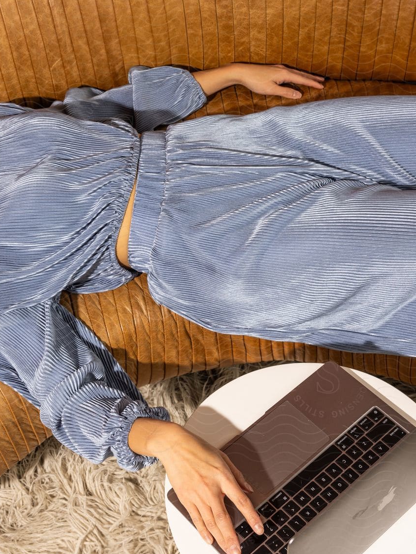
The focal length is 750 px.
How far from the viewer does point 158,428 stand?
1.15 metres

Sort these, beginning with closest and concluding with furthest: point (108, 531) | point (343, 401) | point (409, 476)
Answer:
point (409, 476) → point (343, 401) → point (108, 531)

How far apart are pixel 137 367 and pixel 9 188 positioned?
0.43 m

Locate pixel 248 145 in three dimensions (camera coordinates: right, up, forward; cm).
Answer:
(7, 24, 141)

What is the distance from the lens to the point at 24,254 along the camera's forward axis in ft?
4.34

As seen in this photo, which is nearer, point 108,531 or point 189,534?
point 189,534

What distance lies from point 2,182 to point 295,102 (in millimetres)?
674

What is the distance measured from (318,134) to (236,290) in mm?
319

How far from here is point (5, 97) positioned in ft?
5.21

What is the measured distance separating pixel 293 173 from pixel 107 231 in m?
0.36

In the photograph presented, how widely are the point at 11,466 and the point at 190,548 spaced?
0.60m

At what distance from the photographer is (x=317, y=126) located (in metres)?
1.37

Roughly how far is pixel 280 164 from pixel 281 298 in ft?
0.85

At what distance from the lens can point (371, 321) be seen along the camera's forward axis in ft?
4.20

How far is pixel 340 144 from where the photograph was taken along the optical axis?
136cm

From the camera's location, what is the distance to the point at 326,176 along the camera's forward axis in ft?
4.55

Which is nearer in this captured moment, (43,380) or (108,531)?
(43,380)

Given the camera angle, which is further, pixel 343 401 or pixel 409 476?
pixel 343 401

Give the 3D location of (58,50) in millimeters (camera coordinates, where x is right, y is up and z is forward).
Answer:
(-311, 471, 1581)

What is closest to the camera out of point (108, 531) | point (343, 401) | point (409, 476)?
point (409, 476)

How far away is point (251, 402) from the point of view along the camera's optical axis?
1244mm

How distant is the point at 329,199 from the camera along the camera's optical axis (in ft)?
4.22

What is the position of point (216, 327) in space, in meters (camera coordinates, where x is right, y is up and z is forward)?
(0.02, -0.09, 1.38)
